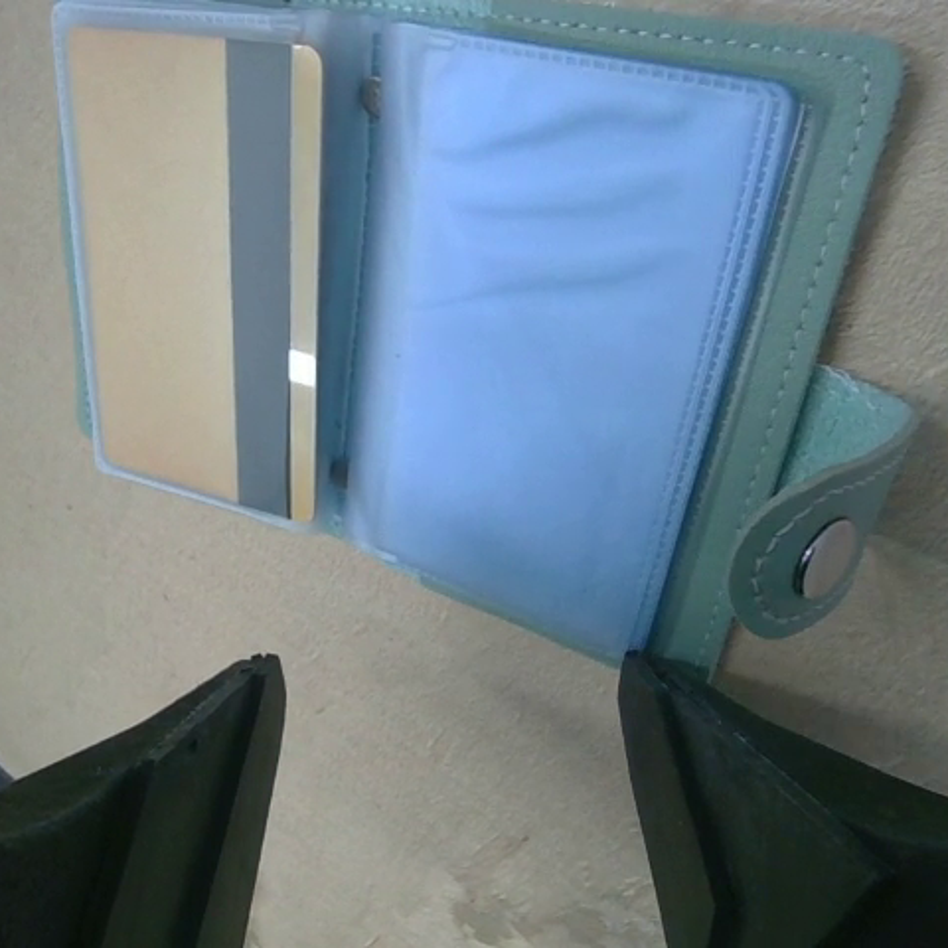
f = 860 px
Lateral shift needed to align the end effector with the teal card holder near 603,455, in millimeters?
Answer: right by 25 mm
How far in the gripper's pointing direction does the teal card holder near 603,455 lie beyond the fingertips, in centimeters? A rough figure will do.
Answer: 2 cm
